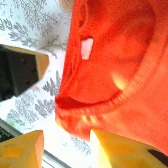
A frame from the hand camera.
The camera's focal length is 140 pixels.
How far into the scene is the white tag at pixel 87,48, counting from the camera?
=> 17.6 cm.
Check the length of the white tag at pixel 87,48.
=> 2.8 cm.
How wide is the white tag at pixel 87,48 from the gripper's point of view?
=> 1.4 cm.
